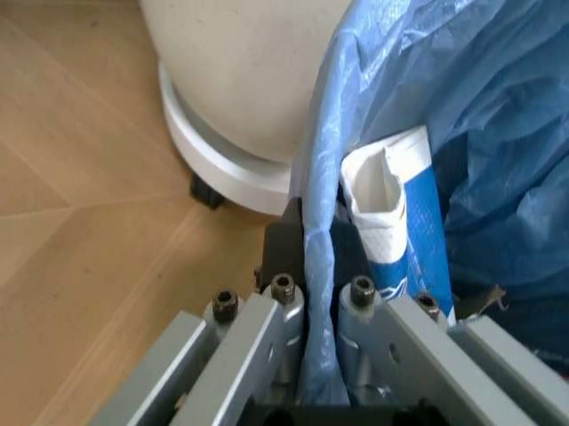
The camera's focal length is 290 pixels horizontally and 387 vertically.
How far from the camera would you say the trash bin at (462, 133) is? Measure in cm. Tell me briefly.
Depth: 19.4 cm.
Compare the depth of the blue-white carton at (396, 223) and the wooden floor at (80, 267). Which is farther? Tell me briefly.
My answer is the wooden floor.
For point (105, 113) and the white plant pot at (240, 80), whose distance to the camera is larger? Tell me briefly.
Point (105, 113) sits farther back.
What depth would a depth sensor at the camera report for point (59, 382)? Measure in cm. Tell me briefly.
About 35.0 cm.
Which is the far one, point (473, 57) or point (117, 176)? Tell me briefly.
Point (117, 176), I'd say.
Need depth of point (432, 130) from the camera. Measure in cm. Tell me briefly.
Estimated at 18.7 cm.
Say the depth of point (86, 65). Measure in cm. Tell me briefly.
Depth: 54.6 cm.
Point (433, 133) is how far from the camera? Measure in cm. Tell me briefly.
About 18.8 cm from the camera.
